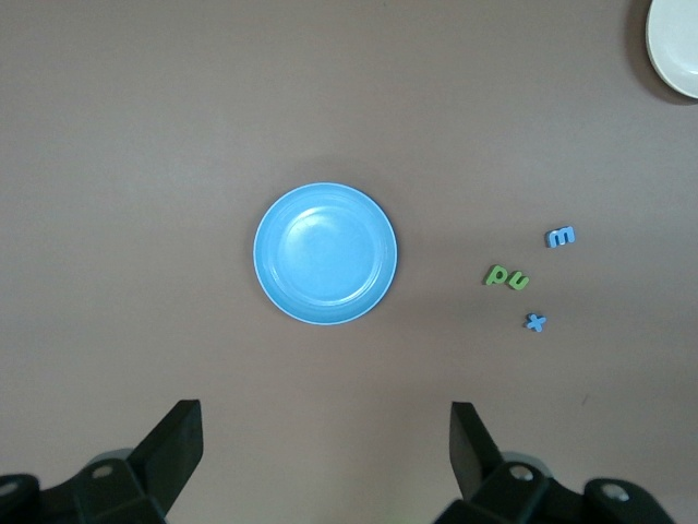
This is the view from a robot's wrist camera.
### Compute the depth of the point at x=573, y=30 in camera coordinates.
58.1 centimetres

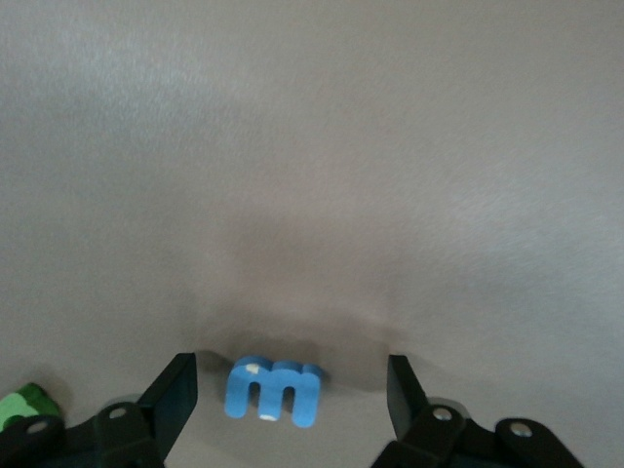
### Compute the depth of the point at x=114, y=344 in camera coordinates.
15.5 centimetres

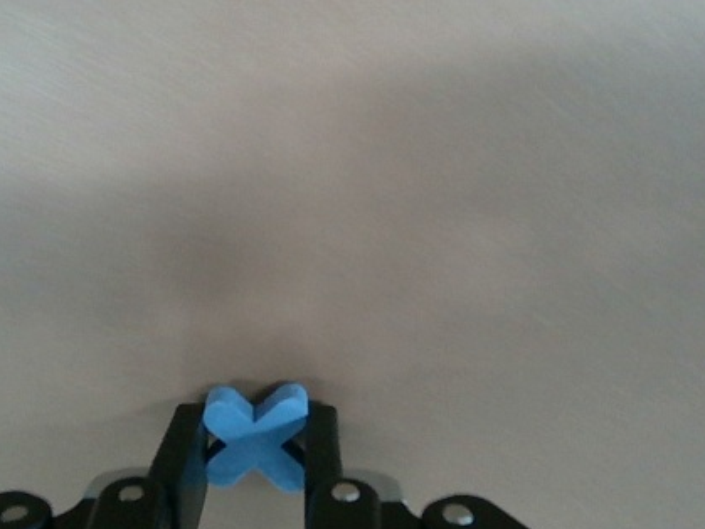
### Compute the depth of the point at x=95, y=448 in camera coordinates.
16.3 centimetres

